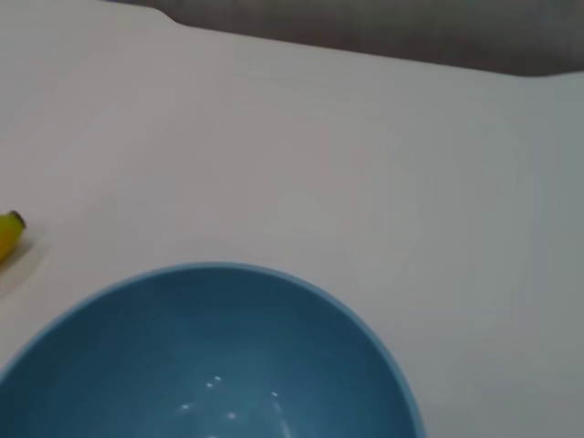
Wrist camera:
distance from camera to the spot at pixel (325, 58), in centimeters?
48.0 centimeters
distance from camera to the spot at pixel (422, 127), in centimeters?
40.0 centimeters
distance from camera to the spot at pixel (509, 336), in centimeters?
27.0 centimeters
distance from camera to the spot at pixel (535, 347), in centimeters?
26.5 centimeters
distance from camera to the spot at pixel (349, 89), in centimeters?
44.1 centimeters
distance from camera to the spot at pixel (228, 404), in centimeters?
24.4 centimeters
